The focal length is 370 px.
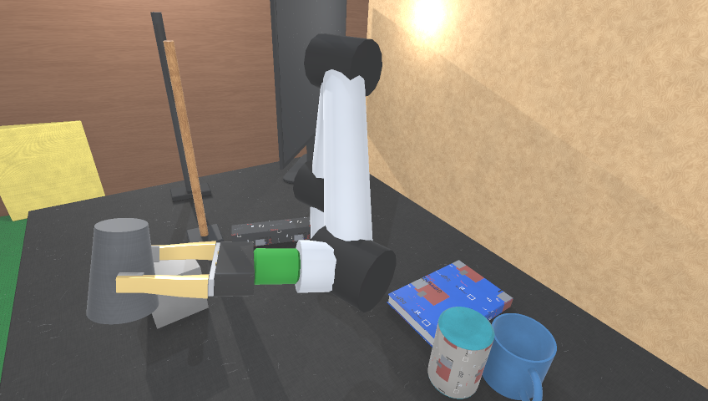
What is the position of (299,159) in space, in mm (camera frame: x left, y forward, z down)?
(180, 1209, -133)

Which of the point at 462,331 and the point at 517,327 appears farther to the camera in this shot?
the point at 517,327

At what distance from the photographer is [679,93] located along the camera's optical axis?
0.595 metres

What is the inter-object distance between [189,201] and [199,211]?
215mm

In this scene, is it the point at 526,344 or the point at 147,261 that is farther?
the point at 526,344

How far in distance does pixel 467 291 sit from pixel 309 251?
0.363 meters

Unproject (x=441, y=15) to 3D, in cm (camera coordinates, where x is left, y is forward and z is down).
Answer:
(-22.5, 94.7, -47.7)

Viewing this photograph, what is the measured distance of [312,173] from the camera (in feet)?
2.161

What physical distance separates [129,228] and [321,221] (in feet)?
1.107

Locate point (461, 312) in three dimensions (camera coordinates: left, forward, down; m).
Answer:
(-0.151, 0.515, 0.157)

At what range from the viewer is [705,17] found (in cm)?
55.0

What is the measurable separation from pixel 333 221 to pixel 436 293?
0.291 meters

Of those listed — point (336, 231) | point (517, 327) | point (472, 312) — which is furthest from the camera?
point (517, 327)

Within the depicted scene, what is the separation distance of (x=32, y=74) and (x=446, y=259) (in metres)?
2.605

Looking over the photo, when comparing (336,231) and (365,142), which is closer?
(336,231)

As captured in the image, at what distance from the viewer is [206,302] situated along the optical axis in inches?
25.13

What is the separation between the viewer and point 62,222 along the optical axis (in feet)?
2.798

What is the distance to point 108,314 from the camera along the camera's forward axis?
1.300 feet

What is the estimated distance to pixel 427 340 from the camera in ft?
1.982

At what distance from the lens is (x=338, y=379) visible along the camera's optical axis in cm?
53.7

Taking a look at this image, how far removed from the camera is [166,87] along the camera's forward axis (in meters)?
0.849

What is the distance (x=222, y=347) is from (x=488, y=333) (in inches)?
15.67

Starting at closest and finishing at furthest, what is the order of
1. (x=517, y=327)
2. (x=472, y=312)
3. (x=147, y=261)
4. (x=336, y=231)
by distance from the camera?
1. (x=147, y=261)
2. (x=336, y=231)
3. (x=472, y=312)
4. (x=517, y=327)
